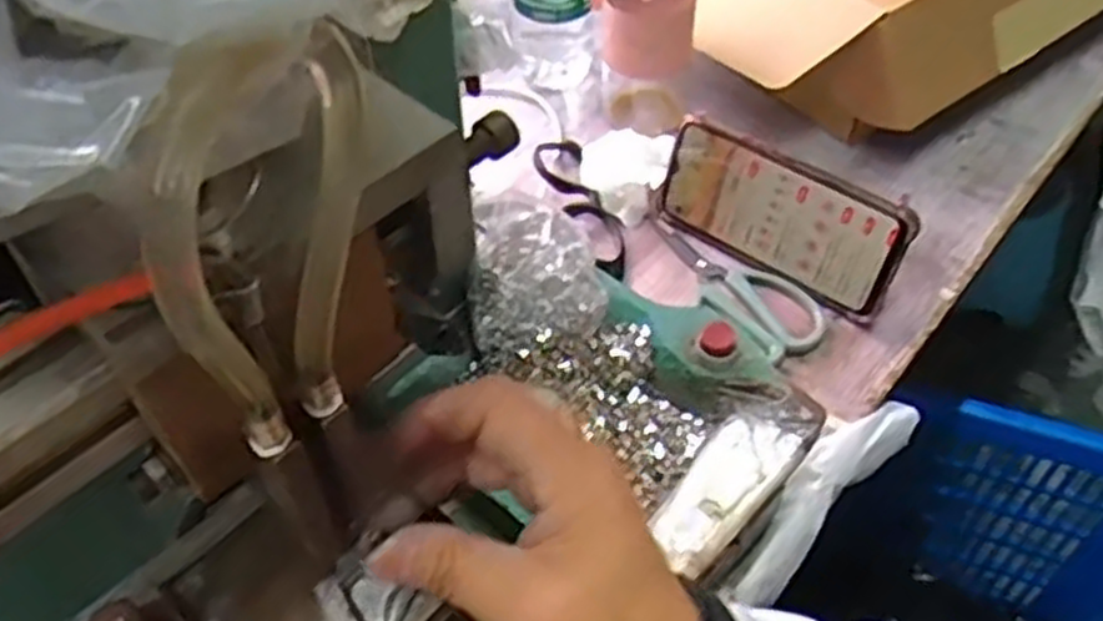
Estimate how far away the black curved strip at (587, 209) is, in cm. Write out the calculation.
Endpoints: (549, 142), (623, 280)
Actual size ≈ 11.1 cm
Apparent size = √((623 - 549)² + (280 - 142)²) = 157 px
Focal length ≈ 940 px
Depth = focal length × actual size / apparent size = 940 × 11.1 / 157 = 66.5 cm
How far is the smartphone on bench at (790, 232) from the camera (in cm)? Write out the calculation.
Endpoints: (669, 164), (898, 266)
Actual size ≈ 16.3 cm
Apparent size = √((898 - 669)² + (266 - 164)²) = 251 px
Depth = focal length × actual size / apparent size = 940 × 16.3 / 251 = 61.0 cm
